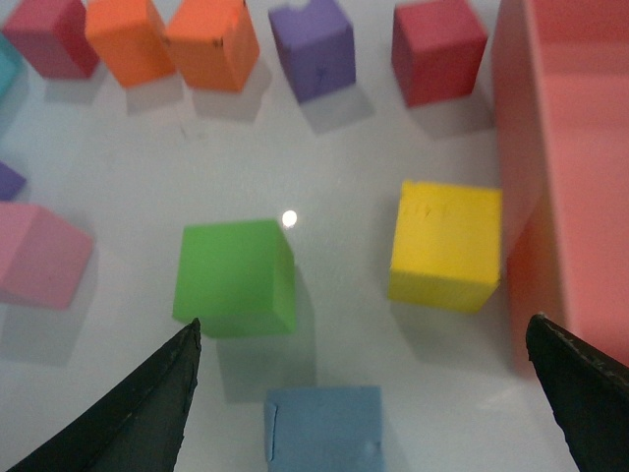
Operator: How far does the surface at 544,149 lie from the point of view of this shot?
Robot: Maybe 19.6 cm.
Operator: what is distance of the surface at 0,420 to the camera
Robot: The surface at 0,420 sits about 28.0 cm away.
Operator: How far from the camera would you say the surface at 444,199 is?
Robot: It's roughly 23.6 cm from the lens.
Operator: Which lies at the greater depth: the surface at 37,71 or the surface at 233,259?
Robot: I think the surface at 37,71.
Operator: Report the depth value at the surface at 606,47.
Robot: About 35.0 cm.
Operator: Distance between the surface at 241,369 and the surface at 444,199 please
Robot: About 17.8 cm apart.
